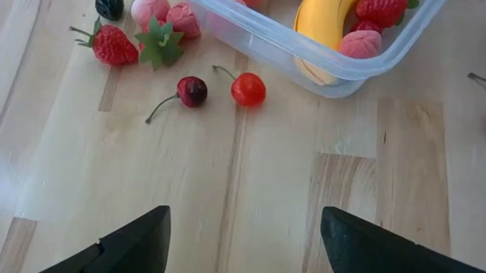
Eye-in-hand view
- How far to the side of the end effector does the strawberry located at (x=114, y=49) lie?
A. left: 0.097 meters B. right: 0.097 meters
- A
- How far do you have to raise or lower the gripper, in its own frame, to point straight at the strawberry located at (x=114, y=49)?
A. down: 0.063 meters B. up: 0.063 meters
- B
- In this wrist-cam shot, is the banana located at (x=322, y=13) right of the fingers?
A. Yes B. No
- A
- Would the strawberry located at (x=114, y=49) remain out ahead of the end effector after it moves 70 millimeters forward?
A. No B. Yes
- B
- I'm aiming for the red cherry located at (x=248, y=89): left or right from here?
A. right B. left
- A
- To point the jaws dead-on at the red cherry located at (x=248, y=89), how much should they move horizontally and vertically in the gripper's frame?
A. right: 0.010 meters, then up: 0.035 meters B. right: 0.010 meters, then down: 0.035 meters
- A
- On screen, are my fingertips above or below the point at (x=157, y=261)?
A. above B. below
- A
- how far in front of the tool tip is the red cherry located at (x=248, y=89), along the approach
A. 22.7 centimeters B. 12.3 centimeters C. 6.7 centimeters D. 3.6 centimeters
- B
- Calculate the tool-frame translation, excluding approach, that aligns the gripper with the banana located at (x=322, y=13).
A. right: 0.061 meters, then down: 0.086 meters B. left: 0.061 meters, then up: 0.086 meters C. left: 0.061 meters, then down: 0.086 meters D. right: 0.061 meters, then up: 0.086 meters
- D
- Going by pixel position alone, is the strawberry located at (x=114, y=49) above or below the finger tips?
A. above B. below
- A
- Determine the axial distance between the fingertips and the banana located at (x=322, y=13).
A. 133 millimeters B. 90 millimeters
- A
